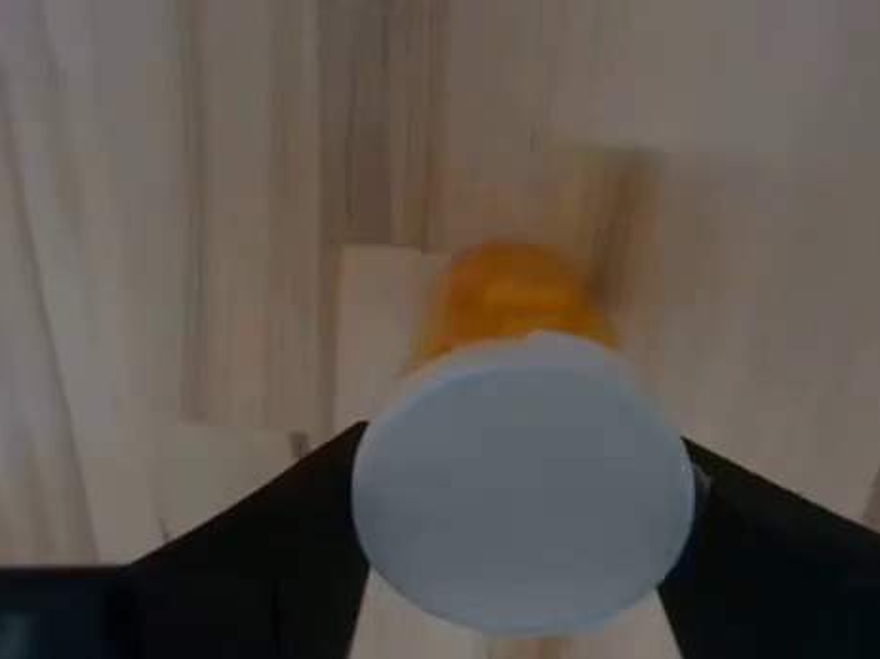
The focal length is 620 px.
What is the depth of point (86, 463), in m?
0.165
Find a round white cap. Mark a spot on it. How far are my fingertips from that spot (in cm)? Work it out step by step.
Where the fingertips would meet: at (512, 456), depth ≈ 11.0 cm
Round white cap: at (524, 473), depth ≈ 7.7 cm
Forward = object depth - fingertip depth = 7.7 - 11.0 = -3.3 cm
Right of the fingertips ≈ -0.2 cm
Down from the fingertips ≈ -0.4 cm
Total distance = √(forward² + right² + down²) = √((-3.3)² + (-0.2)² + (-0.4)²) = 3.3 cm
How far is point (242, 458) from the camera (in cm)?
16.1
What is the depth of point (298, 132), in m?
0.126
